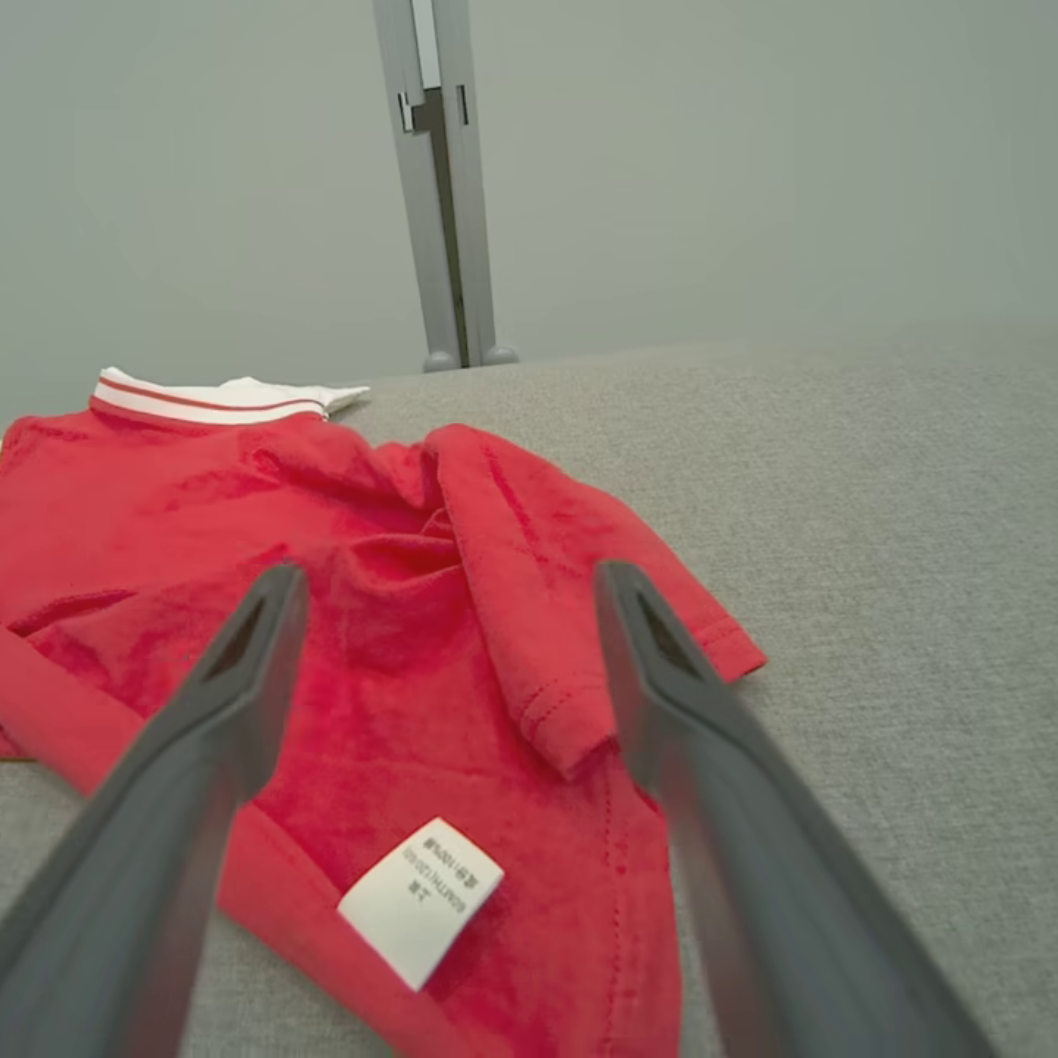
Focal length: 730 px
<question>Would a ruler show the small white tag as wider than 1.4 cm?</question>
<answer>yes</answer>
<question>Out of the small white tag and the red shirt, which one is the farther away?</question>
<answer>the red shirt</answer>
